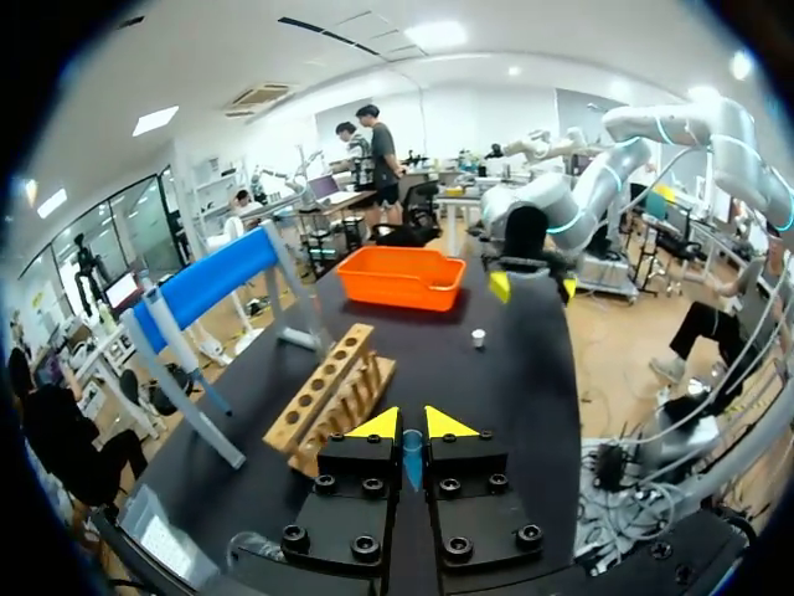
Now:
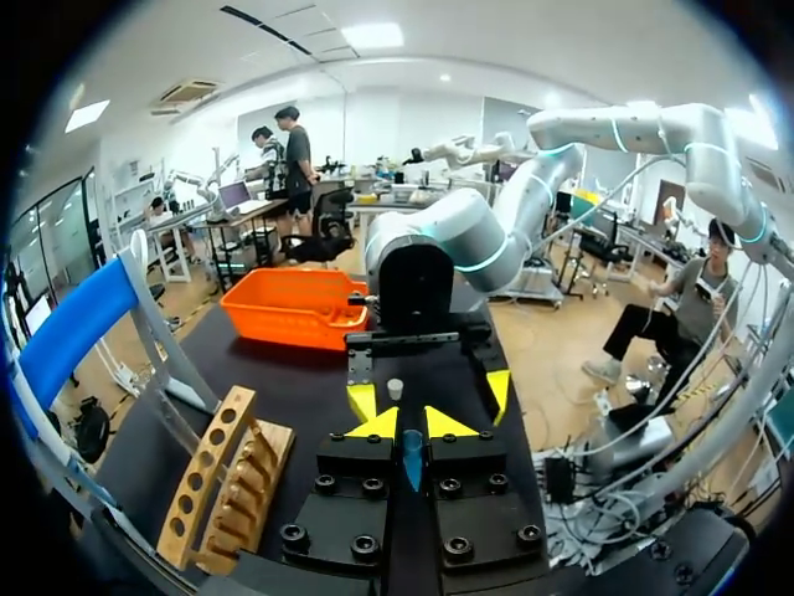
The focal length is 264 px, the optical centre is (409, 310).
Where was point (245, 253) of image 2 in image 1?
[335, 240]
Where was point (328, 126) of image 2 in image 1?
[406, 120]
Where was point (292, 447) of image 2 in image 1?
[393, 375]
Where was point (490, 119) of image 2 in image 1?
[563, 112]
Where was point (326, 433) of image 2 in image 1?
[421, 366]
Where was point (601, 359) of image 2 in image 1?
[667, 357]
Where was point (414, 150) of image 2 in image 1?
[494, 146]
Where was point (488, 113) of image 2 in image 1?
[561, 105]
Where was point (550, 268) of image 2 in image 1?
[626, 263]
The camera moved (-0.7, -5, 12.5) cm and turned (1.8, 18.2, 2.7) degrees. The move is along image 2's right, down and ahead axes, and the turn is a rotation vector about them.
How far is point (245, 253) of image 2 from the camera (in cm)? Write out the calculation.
In image 1: (335, 240)
Lens distortion: too large to triangulate
Depth by eye ≈ 219.1 cm
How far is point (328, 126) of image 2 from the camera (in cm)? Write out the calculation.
In image 1: (406, 120)
Lens distortion: too large to triangulate
Depth by eye ≈ 400.2 cm
